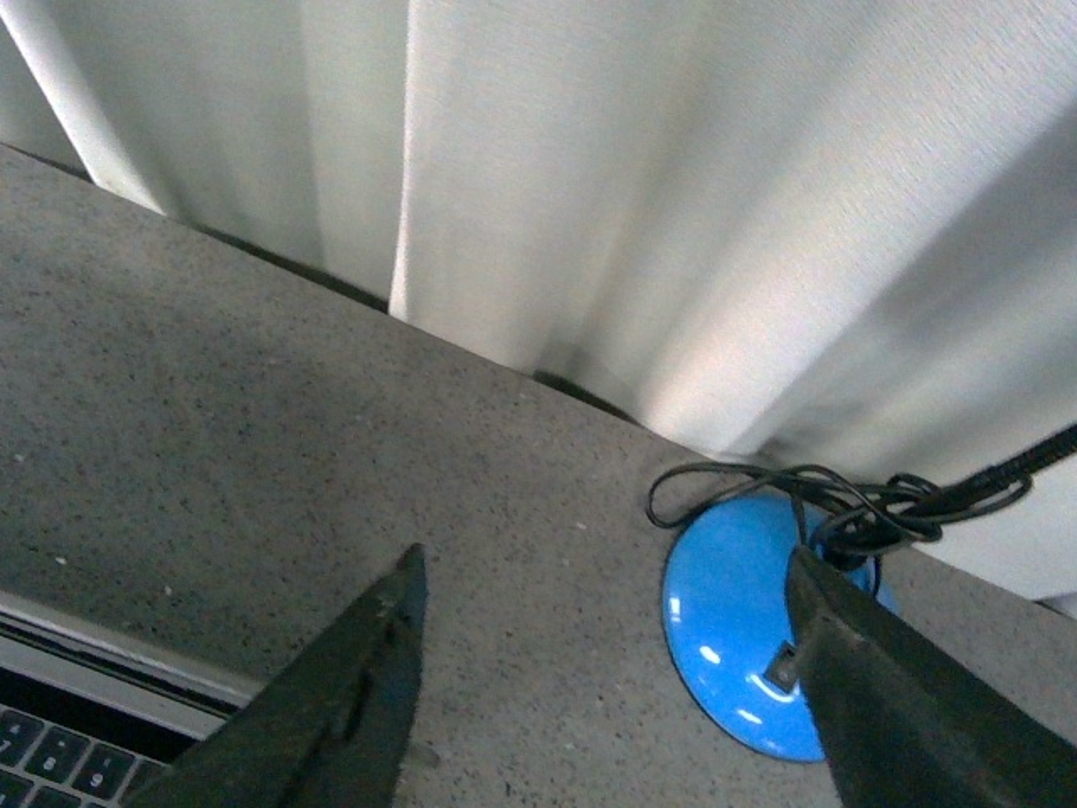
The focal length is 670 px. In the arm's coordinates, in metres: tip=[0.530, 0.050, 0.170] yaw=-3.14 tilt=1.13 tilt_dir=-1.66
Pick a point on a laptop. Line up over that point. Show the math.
Laptop: at (68, 709)
Spot straight below the gripper: (447, 762)
Offset right in the picture ≈ -0.154 m
Offset up in the picture ≈ 0.011 m
Picture right, in the arm's axes = (cos(yaw), sin(yaw)) = (cos(-3.14), sin(-3.14)) = (-1.000, -0.002)
Picture up, in the arm's axes = (-sin(yaw), cos(yaw)) = (0.002, -1.000)
Move = offset right × picture right + offset up × picture up = -0.154 × (-1.000, -0.002) + 0.011 × (0.002, -1.000) = (0.154, -0.011) m
New position = tip + move = (0.530, 0.050) + (0.154, -0.011) = (0.684, 0.039) m
Length of the move = √(0.154² + (-0.011)²) = 0.154 m
Already lined up (within 0.02 m)? 0.154 ≥ 0.02, so no
